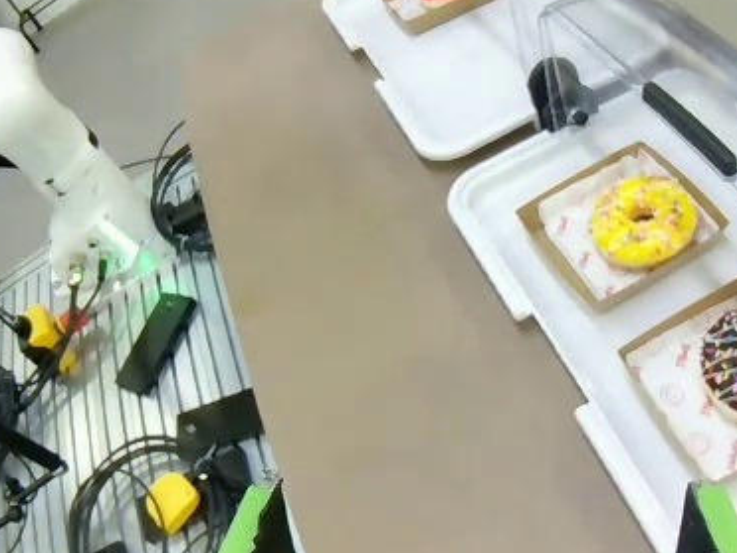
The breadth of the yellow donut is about 9 cm.
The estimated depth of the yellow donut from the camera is 62 cm.
